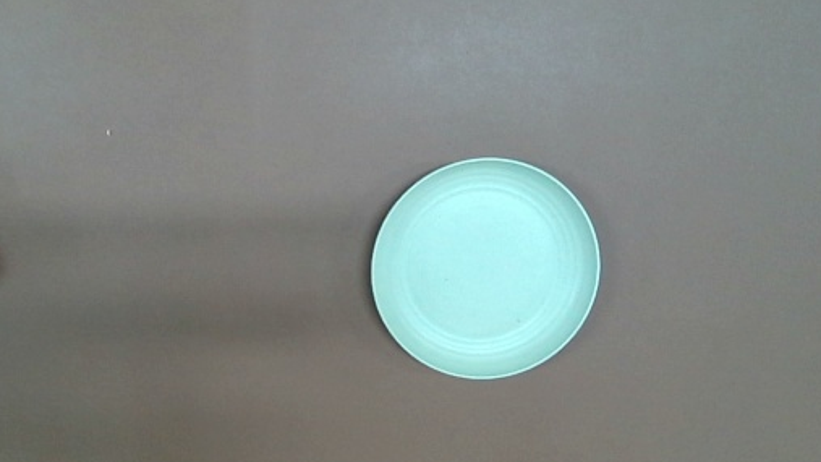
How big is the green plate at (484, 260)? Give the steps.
Physical size: about 22.3 cm
Opposite edges: (405, 349), (565, 188)
Size in the image = sqrt((565 - 405)^2 + (349 - 188)^2) = 227 px
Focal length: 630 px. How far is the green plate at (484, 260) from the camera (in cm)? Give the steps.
Distance = focal length * physical size / size in the image = 630 * 22.3 / 227 = 61.9 cm
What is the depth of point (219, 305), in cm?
66.2
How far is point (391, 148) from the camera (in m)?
0.618
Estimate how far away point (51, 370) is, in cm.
68.8
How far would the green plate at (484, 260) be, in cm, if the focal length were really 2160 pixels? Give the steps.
Distance = focal length * physical size / size in the image = 2160 * 22.3 / 227 = 212.2 cm
